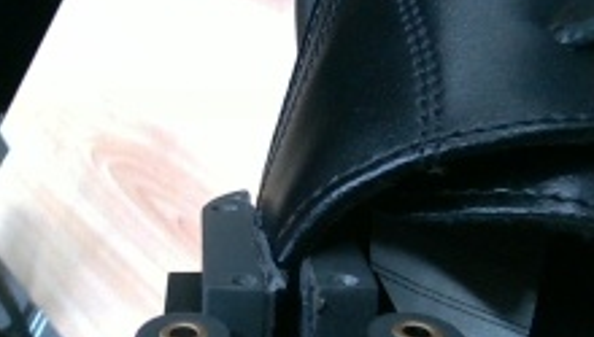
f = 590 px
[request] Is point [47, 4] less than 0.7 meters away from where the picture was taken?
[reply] Yes.
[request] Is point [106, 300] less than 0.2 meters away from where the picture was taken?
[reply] No.
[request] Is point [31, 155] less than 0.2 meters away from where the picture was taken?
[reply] No.
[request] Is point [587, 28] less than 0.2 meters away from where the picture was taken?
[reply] Yes.
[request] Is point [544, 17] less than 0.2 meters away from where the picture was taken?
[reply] Yes.
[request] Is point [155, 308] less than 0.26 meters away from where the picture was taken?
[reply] No.
